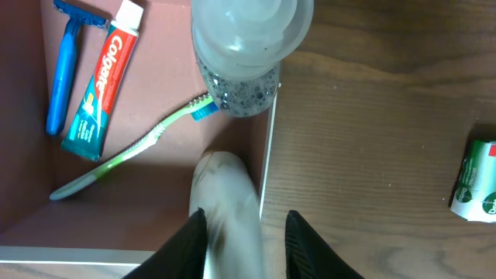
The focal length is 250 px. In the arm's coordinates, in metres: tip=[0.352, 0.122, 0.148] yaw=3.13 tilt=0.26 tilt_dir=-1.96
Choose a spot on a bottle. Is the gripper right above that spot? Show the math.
Bottle: pixel (249, 32)
Spot straight below the gripper: (231, 143)
Offset right in the image ≈ -0.001 m
Offset up in the image ≈ 0.068 m
Image right, in the arm's axes = (cos(yaw), sin(yaw)) = (cos(3.13), sin(3.13)) = (-1.000, 0.012)
Image up, in the arm's axes = (-sin(yaw), cos(yaw)) = (-0.012, -1.000)
Move = offset right * image right + offset up * image up = -0.001 * (-1.000, 0.012) + 0.068 * (-0.012, -1.000) = (0.000, -0.068) m
Goal = tip + move = (0.352, 0.122) + (0.000, -0.068) = (0.352, 0.054) m
Length of the move = sqrt(0.000^2 + (-0.068)^2) = 0.068 m
Lined up (within 0.02 m)? 0.068 >= 0.02, so no
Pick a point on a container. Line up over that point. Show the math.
Container: pixel (119, 219)
Spot straight below the gripper: (231, 143)
Offset right in the image ≈ -0.101 m
Offset up in the image ≈ -0.061 m
Image right, in the arm's axes = (cos(yaw), sin(yaw)) = (cos(3.13), sin(3.13)) = (-1.000, 0.012)
Image up, in the arm's axes = (-sin(yaw), cos(yaw)) = (-0.012, -1.000)
Move = offset right * image right + offset up * image up = -0.101 * (-1.000, 0.012) + (-0.061) * (-0.012, -1.000) = (0.102, 0.060) m
Goal = tip + move = (0.352, 0.122) + (0.102, 0.060) = (0.454, 0.182) m
Length of the move = sqrt(0.102^2 + 0.060^2) = 0.118 m
Lined up already (within 0.02 m)? 0.118 >= 0.02, so no
